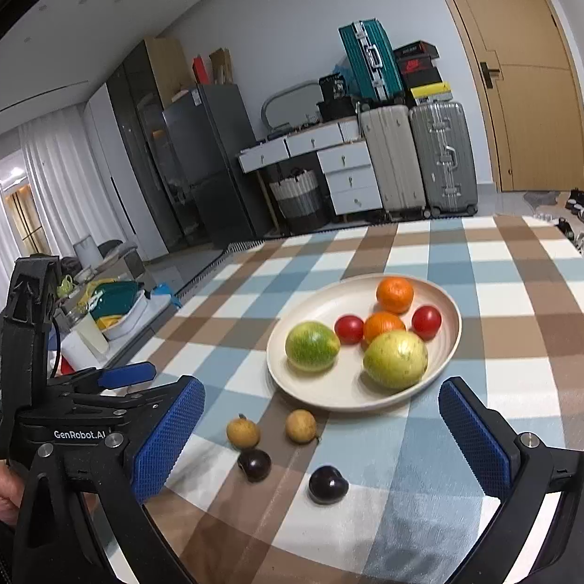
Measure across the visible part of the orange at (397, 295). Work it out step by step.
Physical size ≈ 4.5 cm
Opposite edges: (376, 291), (412, 298)
Size in the image = √((412 − 376)² + (298 − 291)²) = 37 px
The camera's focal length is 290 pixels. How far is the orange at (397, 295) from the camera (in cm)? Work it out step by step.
Depth = focal length × physical size ÷ size in the image = 290 × 4.5 ÷ 37 = 35.3 cm
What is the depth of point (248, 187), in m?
2.414
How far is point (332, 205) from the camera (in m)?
2.336
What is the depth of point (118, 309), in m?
0.808
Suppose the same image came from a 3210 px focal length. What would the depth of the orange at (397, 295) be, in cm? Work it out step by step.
Depth = focal length × physical size ÷ size in the image = 3210 × 4.5 ÷ 37 = 390.4 cm
